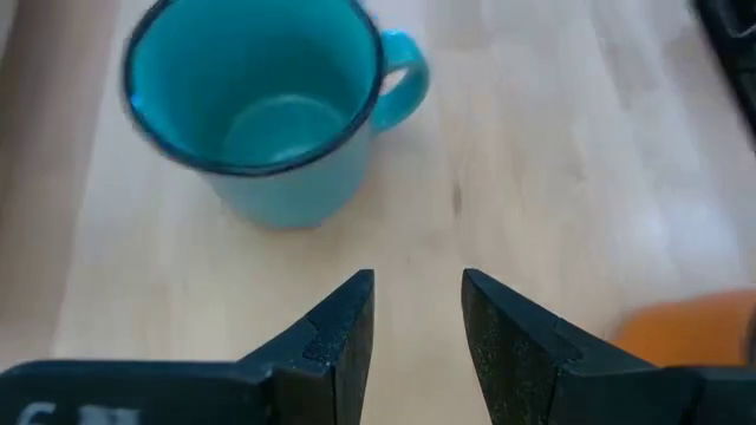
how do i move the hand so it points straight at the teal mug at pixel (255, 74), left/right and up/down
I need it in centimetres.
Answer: left 8.7, then up 5.7
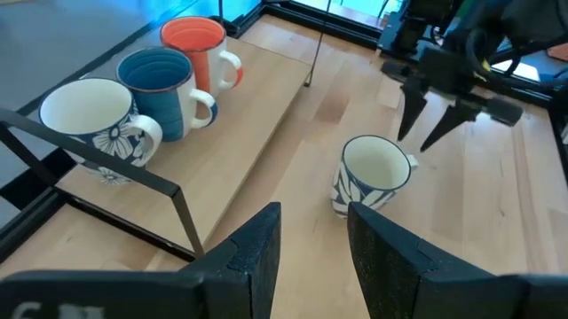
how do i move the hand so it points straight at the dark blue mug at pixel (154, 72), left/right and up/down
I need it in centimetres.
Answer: left 18.6, then up 3.9
